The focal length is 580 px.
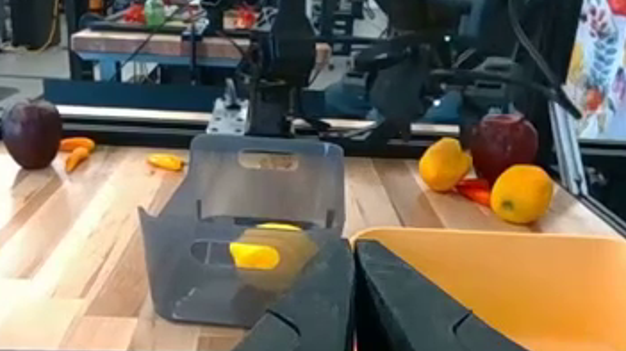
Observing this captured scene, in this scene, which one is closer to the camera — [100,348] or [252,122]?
[100,348]

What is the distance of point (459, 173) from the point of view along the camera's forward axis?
2.191ft

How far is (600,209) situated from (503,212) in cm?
13.5

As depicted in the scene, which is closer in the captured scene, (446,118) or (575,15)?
(575,15)

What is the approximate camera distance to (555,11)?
73.7 centimetres

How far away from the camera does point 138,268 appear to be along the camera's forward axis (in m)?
0.47

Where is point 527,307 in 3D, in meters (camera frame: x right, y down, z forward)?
(0.142, 0.087, 0.385)

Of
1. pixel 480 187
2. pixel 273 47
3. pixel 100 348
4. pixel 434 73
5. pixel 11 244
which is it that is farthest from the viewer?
pixel 273 47

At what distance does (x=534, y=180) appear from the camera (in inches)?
23.64

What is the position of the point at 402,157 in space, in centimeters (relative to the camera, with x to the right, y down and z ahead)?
(12.0, -2.4, 78.3)

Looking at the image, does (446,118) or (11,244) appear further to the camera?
(446,118)

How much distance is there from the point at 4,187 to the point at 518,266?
0.51m

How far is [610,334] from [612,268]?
4.7 centimetres

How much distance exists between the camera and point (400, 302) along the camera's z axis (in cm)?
7.8

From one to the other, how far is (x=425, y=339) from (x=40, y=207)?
1.859 feet

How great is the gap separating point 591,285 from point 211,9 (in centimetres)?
170.9

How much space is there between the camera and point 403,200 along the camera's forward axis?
0.64 metres

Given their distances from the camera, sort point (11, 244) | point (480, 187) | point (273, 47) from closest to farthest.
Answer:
point (11, 244)
point (480, 187)
point (273, 47)

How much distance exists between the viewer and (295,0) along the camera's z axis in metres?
0.71

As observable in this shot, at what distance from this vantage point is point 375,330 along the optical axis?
0.08m

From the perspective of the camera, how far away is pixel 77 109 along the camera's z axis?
85.7cm

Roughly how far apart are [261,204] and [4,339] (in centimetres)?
21.1

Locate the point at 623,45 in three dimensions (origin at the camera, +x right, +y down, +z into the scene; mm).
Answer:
(1910, -802, 3554)
